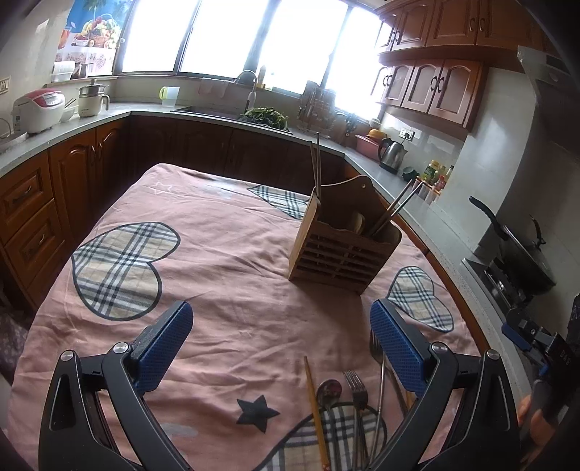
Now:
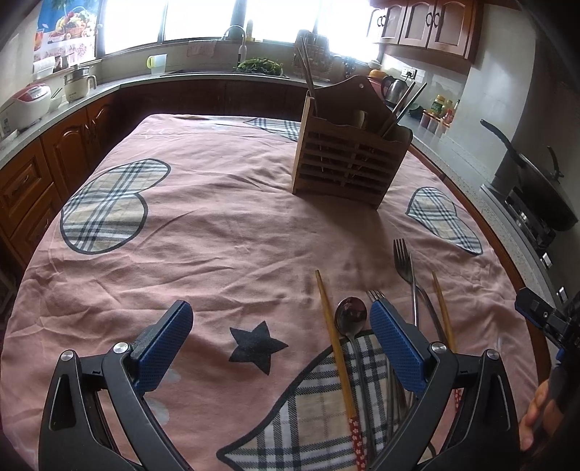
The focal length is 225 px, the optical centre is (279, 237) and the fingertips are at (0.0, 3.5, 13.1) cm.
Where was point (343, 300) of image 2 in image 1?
[324, 382]
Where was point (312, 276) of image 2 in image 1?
[301, 360]
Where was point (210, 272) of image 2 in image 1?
[220, 354]
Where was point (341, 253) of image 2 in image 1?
[326, 340]
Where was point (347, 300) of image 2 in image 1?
[327, 383]
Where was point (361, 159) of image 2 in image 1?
[352, 257]
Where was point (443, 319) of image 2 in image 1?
[405, 392]
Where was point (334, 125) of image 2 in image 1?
[334, 229]
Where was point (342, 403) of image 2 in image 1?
[318, 453]
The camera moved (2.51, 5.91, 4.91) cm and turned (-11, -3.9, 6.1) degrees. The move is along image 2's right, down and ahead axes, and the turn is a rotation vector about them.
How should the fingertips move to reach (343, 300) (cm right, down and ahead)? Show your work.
In image 1: (324, 382)
Lens distortion: too large to triangulate
Depth by eye ~ 19.0 cm
Right of the camera ~ 5.8 cm
Down from the camera ~ 5.6 cm
Offset = (right, down, depth) - fingertips = (5.8, 5.6, 19.0) - (0.0, 3.5, 13.1) = (5.8, 2.1, 5.9) cm
Would the fingertips close on that exact spot? no
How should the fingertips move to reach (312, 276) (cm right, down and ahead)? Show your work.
In image 1: (301, 360)
Lens distortion: too large to triangulate
Depth by eye ~ 21.9 cm
Right of the camera = (x - centre x) * depth / focal length = (312 - 279) * 21.9 / 225 = 3.2 cm
Down from the camera = (y - centre y) * depth / focal length = (276 - 237) * 21.9 / 225 = 3.8 cm
Offset = (right, down, depth) - fingertips = (3.2, 3.8, 21.9) - (0.0, 3.5, 13.1) = (3.2, 0.3, 8.8) cm
Would the fingertips close on that exact spot? no
